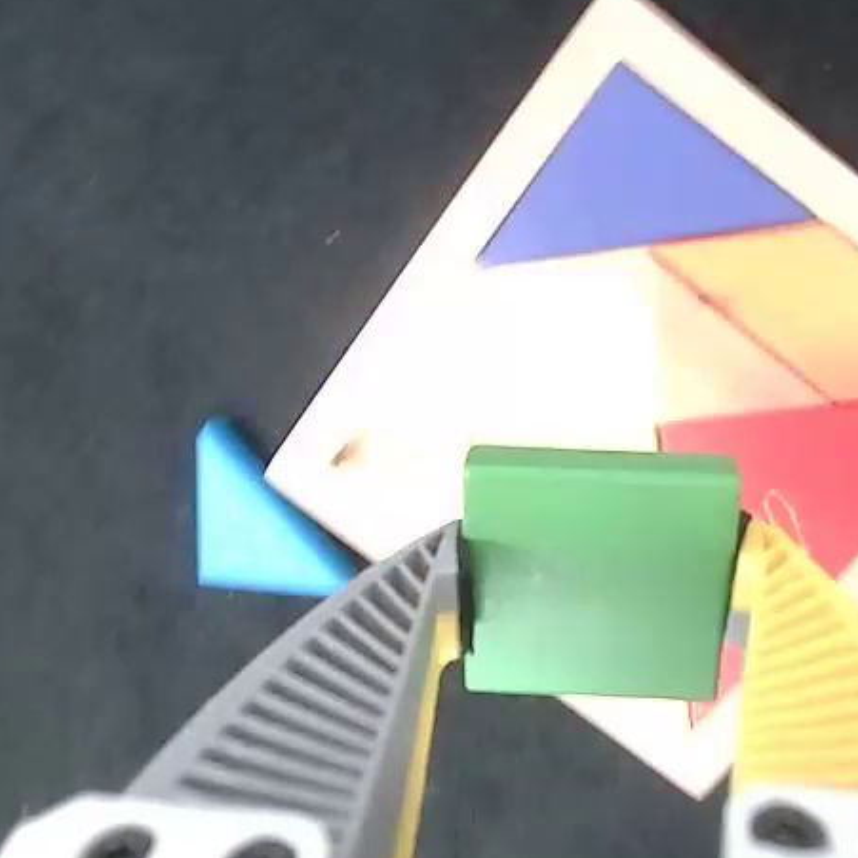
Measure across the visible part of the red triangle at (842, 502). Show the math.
Real span ≈ 3.3 cm
Opposite edges: (831, 404), (850, 561)
Span in the image = √((850 − 831)² + (561 − 404)²) = 158 px
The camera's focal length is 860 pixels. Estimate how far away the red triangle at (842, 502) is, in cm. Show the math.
Depth = focal length × real span / span in the image = 860 × 3.3 / 158 = 18.0 cm
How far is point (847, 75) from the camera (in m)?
0.168
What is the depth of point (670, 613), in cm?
12.0
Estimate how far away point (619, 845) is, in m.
0.203
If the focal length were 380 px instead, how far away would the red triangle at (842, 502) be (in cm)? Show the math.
Depth = focal length × real span / span in the image = 380 × 3.3 / 158 = 7.9 cm
